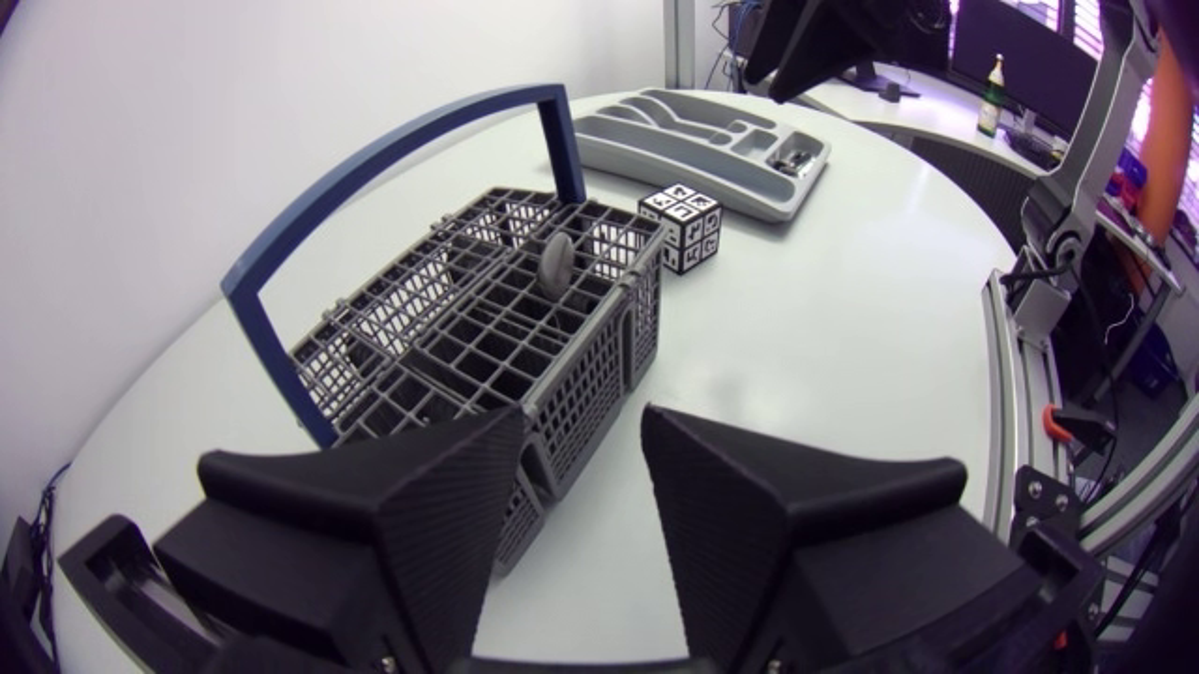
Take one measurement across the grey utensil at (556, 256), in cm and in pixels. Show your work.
Real size ≈ 3.2 cm
Endpoints: (551, 296), (560, 233)
Size in the image = √((560 - 551)² + (296 - 233)²) = 64 px
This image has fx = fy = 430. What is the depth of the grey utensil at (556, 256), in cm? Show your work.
Distance from the camera = focal length × real size / size in the image = 430 × 3.2 / 64 = 21.5 cm
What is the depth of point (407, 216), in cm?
55.1
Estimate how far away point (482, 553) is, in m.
0.077
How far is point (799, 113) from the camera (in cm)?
76.7
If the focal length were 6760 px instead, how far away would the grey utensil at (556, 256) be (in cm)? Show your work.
Distance from the camera = focal length × real size / size in the image = 6760 × 3.2 / 64 = 338.0 cm
